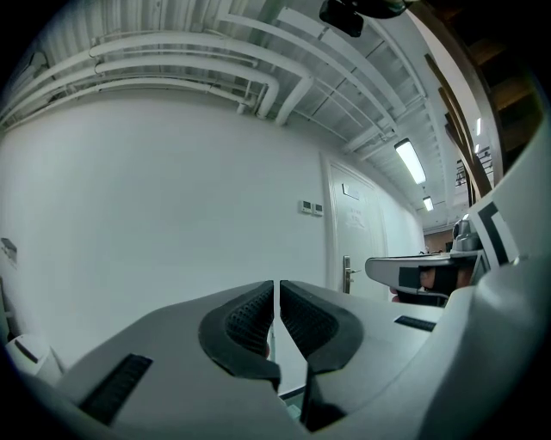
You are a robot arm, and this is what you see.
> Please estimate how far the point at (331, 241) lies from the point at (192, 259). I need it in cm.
94.1 cm
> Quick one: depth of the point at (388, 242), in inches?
60.6 in
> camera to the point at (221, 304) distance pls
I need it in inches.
2.5 in
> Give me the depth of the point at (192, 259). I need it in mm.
568 mm
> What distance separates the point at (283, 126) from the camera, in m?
1.094 m
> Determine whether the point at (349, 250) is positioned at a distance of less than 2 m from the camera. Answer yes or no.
Yes
